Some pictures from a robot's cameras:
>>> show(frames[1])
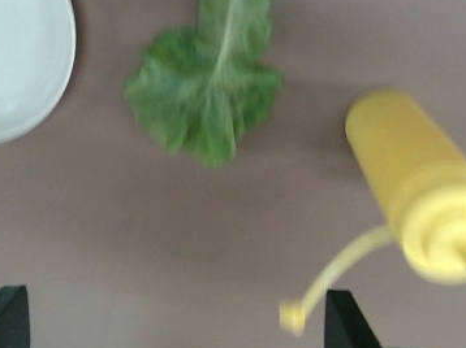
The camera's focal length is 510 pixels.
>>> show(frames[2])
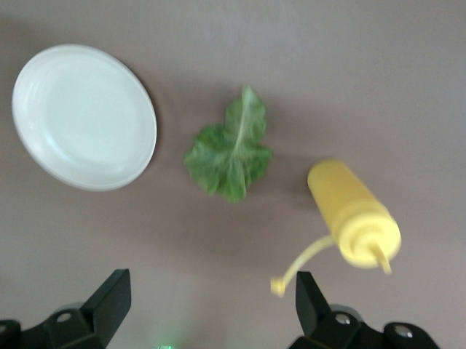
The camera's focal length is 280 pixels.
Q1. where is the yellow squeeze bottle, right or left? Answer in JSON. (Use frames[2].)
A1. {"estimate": "right"}

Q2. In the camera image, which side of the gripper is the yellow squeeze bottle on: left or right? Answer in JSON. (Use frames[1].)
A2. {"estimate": "right"}

